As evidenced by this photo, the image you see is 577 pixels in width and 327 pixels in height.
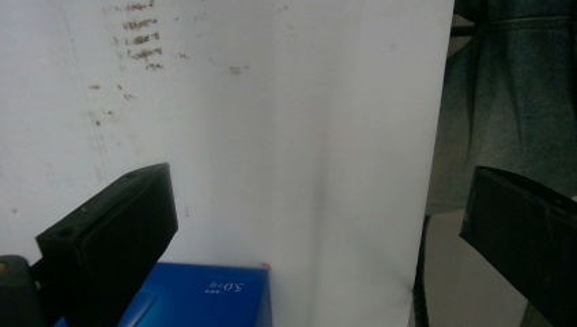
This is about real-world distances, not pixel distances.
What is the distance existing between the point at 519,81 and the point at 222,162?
322 millimetres

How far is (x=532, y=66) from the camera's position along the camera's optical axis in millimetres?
305

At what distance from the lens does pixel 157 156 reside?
0.271 metres

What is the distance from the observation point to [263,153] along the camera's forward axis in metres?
0.261

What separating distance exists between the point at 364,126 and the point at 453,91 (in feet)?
0.572

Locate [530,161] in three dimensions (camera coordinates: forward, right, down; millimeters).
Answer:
(328, 270, -3)

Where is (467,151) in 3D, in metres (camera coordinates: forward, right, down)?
(0.345, 0.209, -0.014)

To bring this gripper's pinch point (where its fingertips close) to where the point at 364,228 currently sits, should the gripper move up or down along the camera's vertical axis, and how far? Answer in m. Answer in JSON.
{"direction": "down", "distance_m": 0.052}

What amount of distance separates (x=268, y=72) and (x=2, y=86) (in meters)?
0.243

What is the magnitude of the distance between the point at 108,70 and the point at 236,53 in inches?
4.45

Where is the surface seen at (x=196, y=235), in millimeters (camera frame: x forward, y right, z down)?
(294, -92, 71)

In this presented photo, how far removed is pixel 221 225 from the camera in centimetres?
28.8

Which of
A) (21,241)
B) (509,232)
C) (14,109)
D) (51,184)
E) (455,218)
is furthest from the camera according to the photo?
(455,218)

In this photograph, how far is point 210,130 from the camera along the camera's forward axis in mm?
259

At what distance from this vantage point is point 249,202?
0.277 metres

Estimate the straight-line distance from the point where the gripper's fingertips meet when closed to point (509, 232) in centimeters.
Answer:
6.2

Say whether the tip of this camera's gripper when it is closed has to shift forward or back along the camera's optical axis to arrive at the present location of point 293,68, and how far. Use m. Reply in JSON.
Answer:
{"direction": "forward", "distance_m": 0.123}

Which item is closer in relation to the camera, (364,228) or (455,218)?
(364,228)

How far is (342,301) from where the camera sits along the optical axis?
0.303m

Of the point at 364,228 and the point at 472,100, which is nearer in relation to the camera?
the point at 364,228

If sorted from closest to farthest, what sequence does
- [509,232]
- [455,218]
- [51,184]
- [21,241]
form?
1. [509,232]
2. [51,184]
3. [21,241]
4. [455,218]

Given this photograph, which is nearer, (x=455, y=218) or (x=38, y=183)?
(x=38, y=183)

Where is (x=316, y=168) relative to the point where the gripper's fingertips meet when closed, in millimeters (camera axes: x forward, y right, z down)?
(147, 15, -4)

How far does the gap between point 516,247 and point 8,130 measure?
38.5cm

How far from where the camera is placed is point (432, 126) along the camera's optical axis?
0.789ft

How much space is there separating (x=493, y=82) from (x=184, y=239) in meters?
0.376

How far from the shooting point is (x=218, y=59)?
23.9 cm
